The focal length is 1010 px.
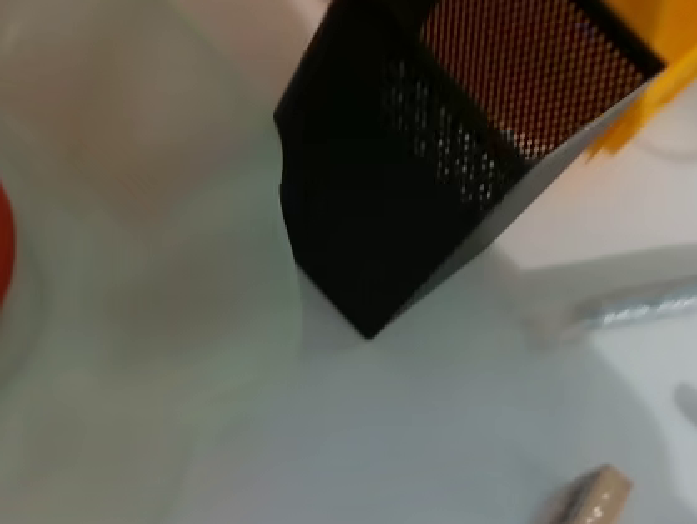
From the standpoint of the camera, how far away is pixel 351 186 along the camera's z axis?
0.306 m

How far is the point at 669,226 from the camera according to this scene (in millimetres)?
423

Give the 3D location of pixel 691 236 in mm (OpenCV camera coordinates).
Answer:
(143, -11, 424)

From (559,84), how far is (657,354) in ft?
0.399

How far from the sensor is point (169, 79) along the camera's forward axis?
306 mm

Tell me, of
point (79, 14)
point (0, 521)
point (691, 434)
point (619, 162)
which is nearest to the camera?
point (0, 521)

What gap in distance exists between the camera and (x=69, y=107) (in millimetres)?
323

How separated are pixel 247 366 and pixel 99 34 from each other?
0.110 meters

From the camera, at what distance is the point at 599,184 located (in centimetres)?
42.0

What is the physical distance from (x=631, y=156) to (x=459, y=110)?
19.2cm

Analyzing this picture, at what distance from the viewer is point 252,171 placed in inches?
11.62

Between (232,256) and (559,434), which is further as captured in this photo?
(559,434)

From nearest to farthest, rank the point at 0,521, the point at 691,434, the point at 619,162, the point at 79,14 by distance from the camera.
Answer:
the point at 0,521 → the point at 79,14 → the point at 691,434 → the point at 619,162

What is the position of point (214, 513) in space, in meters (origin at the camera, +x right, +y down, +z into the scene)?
(-0.039, 0.073, 0.294)

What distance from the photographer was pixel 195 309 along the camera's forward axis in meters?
0.302

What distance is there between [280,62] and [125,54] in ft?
0.291

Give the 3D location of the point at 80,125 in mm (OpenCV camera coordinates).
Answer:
(-83, -42, 324)

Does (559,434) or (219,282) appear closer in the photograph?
(219,282)

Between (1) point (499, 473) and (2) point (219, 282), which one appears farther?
(1) point (499, 473)

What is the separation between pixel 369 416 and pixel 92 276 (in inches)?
3.84

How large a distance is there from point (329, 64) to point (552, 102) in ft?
0.264

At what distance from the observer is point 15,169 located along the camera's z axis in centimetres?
32.3

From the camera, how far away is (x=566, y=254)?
1.294 ft
